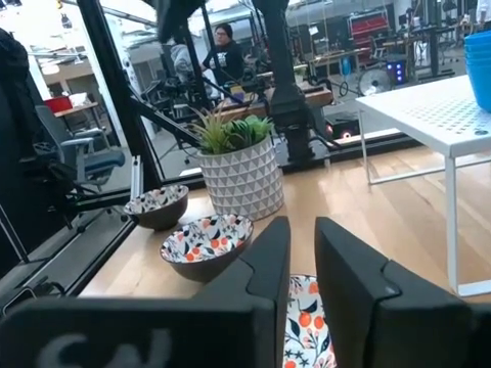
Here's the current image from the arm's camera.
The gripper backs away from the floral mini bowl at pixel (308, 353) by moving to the left.
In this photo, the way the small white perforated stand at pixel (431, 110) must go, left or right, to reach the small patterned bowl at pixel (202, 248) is left.
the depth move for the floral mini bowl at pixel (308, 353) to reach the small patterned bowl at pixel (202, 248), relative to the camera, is farther
